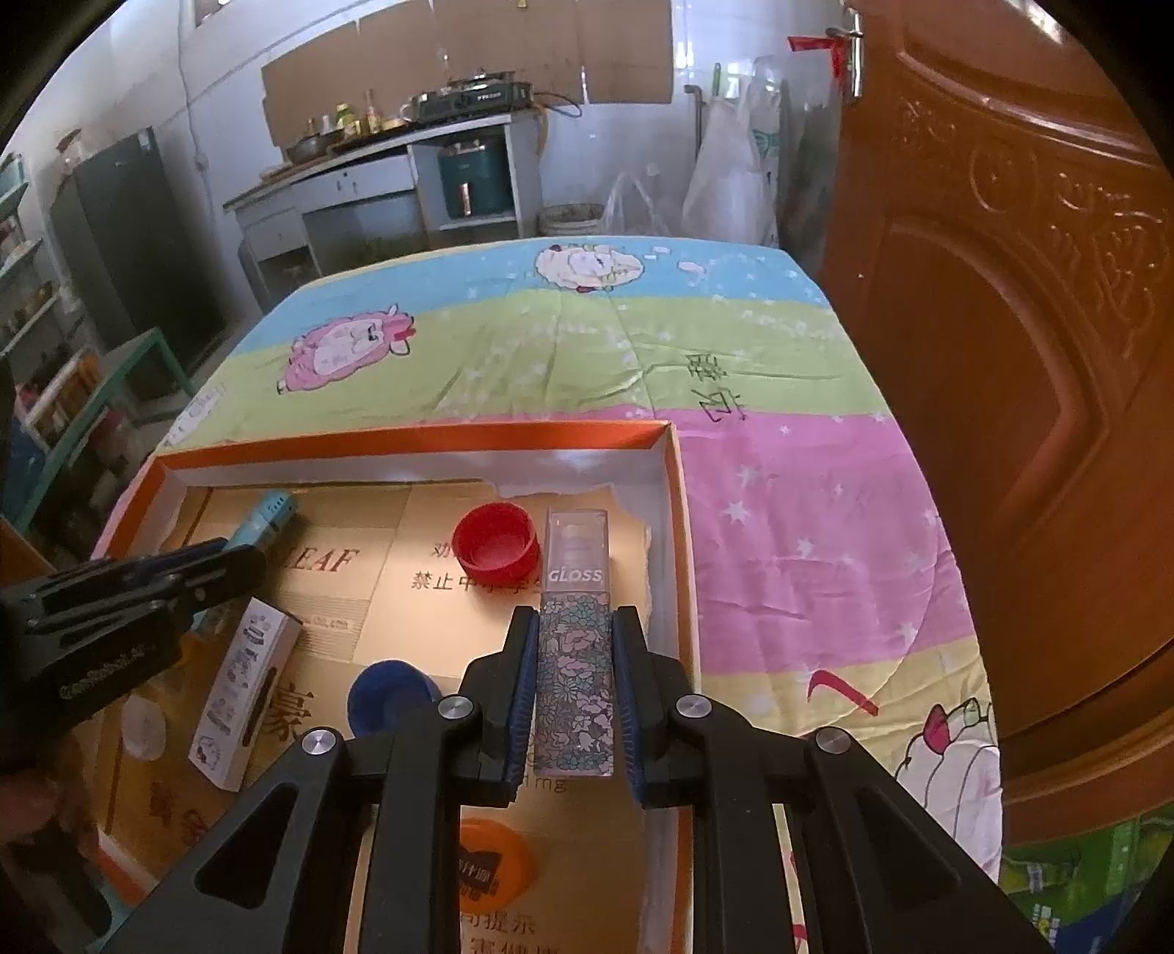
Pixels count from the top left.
From the image, the width of the red cap located at (x=495, y=541) is estimated at 30 millimeters.
The small white box located at (x=266, y=634) lies at a distance from the orange disc located at (x=495, y=866) of about 113 millimeters.
In this photo, of the orange disc located at (x=495, y=866) and the small white box, the one closer to the camera is the orange disc.
